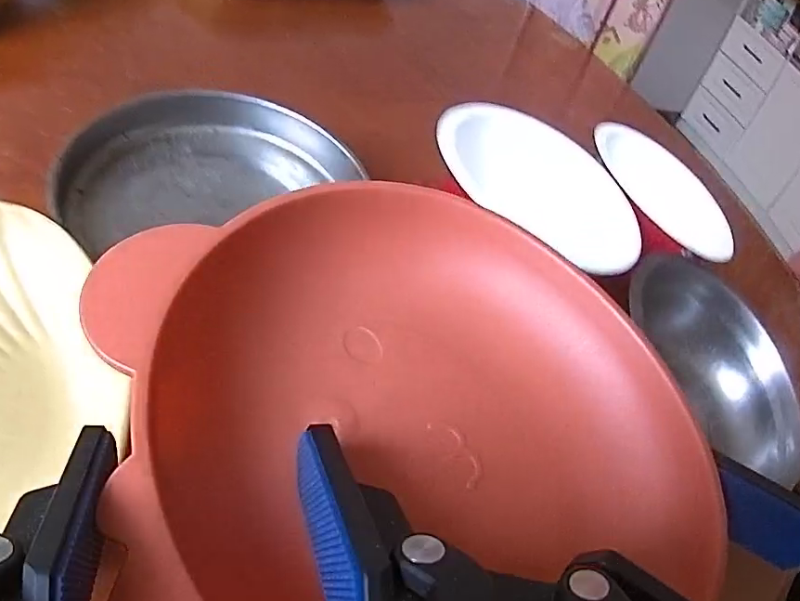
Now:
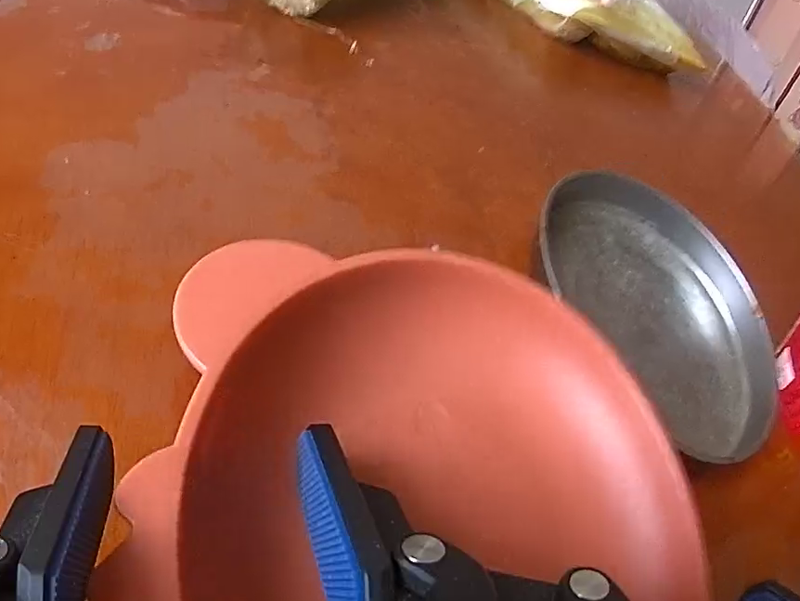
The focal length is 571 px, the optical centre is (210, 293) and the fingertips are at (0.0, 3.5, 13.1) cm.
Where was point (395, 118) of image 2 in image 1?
out of view
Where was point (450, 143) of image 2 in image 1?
[40, 113]
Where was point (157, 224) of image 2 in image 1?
out of view
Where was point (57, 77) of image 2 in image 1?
out of view
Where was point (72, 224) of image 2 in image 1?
out of view
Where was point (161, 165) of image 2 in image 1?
out of view
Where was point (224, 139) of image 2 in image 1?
out of view
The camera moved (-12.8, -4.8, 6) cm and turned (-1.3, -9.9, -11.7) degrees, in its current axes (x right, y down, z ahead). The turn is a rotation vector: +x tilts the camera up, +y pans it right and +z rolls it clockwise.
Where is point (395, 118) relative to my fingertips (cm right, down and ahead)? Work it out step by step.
In image 1: out of view, so can't triangulate
Depth ≈ 23.9 cm
Right of the camera ≈ 8.3 cm
Down from the camera ≈ -7.9 cm
Offset = (right, down, depth) − fingertips = (8.3, -7.9, 23.9) − (0.0, 3.5, 13.1) = (8.3, -11.4, 10.8) cm
Between the fingers? no
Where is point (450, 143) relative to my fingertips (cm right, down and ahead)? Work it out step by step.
In image 1: (40, 113)
Lens distortion: too large to triangulate
Depth ≈ 23.4 cm
Right of the camera ≈ 10.8 cm
Down from the camera ≈ -6.8 cm
Offset = (right, down, depth) − fingertips = (10.8, -6.8, 23.4) − (0.0, 3.5, 13.1) = (10.8, -10.3, 10.3) cm
Between the fingers? no
